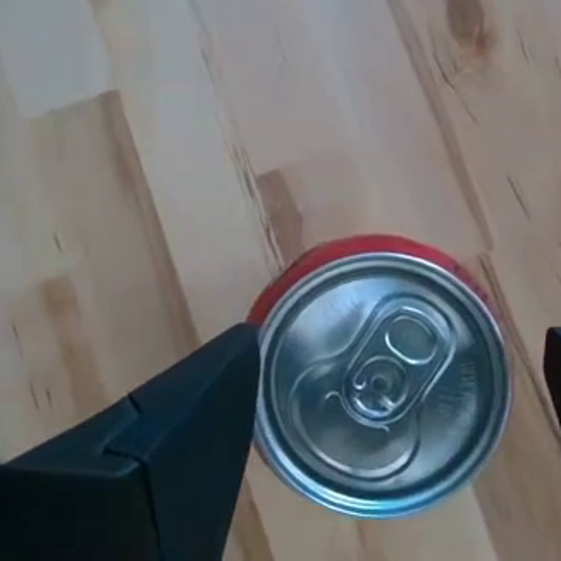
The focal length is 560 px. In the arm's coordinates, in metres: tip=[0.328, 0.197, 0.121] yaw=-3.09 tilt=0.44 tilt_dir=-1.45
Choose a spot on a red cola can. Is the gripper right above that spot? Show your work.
Red cola can: pixel (381, 377)
Spot straight below the gripper: (415, 345)
Error right in the picture ≈ -0.006 m
Error up in the picture ≈ -0.007 m
Picture right, in the arm's axes = (cos(yaw), sin(yaw)) = (cos(-3.09), sin(-3.09)) = (-0.999, -0.052)
Picture up, in the arm's axes = (-sin(yaw), cos(yaw)) = (0.052, -0.999)
Move = error right × picture right + error up × picture up = -0.006 × (-0.999, -0.052) + (-0.007) × (0.052, -0.999) = (0.006, 0.007) m
Target = tip + move = (0.328, 0.197) + (0.006, 0.007) = (0.334, 0.204) m
Distance to move = √(0.006² + 0.007²) = 0.009 m
Lined up (within 0.02 m)? 0.009 < 0.02, so yes
